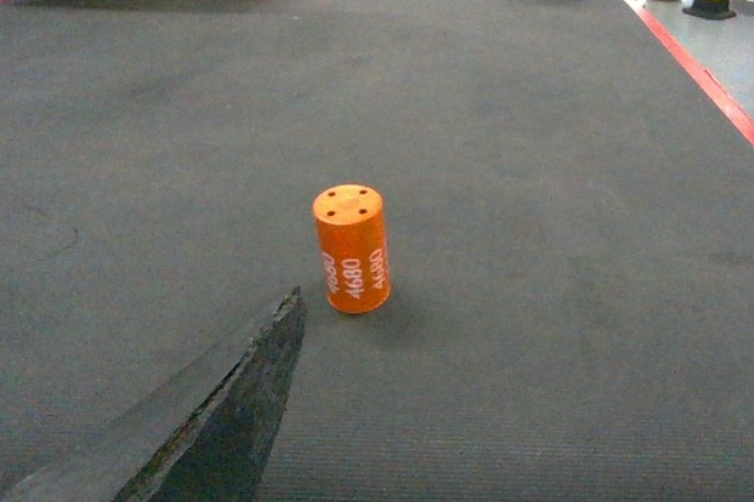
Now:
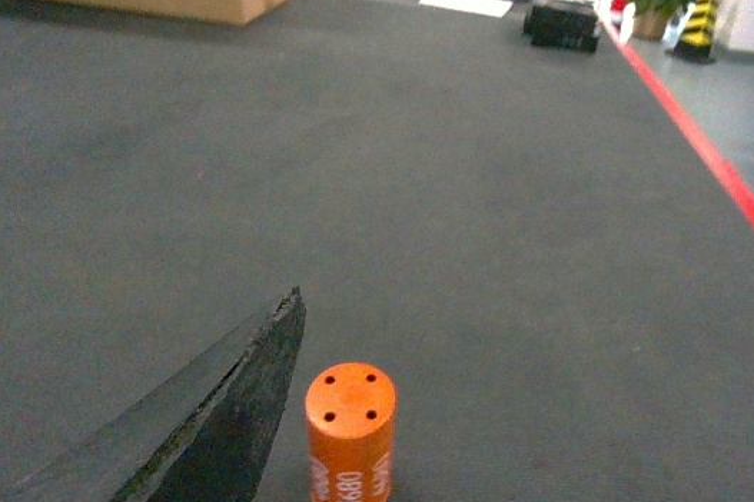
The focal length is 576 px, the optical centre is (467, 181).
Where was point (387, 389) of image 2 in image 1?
[375, 198]
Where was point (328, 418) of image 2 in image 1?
[330, 214]
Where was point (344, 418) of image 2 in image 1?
[342, 213]
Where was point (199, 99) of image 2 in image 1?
[224, 54]
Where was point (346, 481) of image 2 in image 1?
[349, 268]
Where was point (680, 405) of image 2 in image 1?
[637, 236]
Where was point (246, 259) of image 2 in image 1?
[271, 159]
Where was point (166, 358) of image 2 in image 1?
[210, 222]
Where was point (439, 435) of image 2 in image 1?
[430, 259]
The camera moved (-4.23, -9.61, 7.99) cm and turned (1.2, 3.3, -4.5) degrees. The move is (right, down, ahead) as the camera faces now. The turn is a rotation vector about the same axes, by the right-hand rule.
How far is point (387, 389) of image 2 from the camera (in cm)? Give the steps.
In image 1: (375, 198)
Lens distortion: small
With the camera's turn undone = (375, 198) rotated by (-1.2, -3.3, 4.5) degrees = (339, 202)
Parallax in y = 202 − 389 = -187 px
Pixels from centre = 202 − 181 = 21 px
Depth = (focal length × move down − pixels from centre × move ahead) / parallax = (576 × (-9.61) − 21 × 7.99) / (-187) = (-5535.36 − 167.79) / (-187) = -5703.15 / (-187) = 30.5 cm
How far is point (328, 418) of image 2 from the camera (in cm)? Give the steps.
In image 1: (330, 214)
Lens distortion: small
With the camera's turn undone = (330, 214) rotated by (-1.2, -3.3, 4.5) degrees = (292, 214)
Parallax in y = 214 − 418 = -204 px
Pixels from centre = 214 − 181 = 33 px
Depth = (focal length × move down − pixels from centre × move ahead) / parallax = (576 × (-9.61) − 33 × 7.99) / (-204) = (-5535.36 − 263.67) / (-204) = -5799.03 / (-204) = 28.4 cm
